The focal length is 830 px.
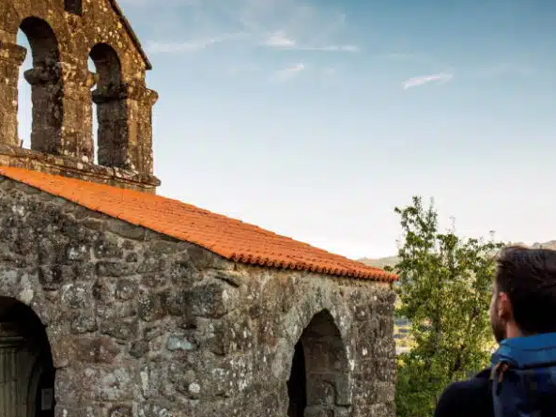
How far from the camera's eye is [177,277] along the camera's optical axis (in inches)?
259

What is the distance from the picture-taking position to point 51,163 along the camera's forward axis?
890 cm

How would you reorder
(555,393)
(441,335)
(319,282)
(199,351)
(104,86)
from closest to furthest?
(555,393) < (199,351) < (319,282) < (104,86) < (441,335)

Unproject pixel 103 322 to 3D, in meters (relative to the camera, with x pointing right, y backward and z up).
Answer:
(-1.47, -6.87, -0.97)

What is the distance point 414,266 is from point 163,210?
30.8ft

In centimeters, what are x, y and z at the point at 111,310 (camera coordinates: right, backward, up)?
(-141, -685, -86)

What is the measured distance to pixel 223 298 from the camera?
644 centimetres

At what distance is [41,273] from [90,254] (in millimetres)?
606

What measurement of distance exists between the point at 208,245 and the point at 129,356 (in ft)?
3.89

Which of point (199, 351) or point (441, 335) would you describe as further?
point (441, 335)

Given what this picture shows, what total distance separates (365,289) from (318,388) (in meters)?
1.24

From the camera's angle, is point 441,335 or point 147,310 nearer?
point 147,310

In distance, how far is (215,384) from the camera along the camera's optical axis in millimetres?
6388

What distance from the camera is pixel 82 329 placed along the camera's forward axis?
22.9 feet

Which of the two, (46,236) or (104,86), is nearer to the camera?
(46,236)

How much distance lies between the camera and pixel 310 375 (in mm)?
8901

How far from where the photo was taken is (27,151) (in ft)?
28.3

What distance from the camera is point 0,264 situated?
7551 mm

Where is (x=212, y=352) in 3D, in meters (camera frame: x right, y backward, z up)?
(-0.51, -6.42, -1.13)

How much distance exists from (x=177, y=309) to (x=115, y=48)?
181 inches

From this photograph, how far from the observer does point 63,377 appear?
7.03 metres

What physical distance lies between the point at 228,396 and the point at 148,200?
319cm

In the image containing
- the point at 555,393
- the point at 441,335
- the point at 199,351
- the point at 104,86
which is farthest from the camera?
the point at 441,335
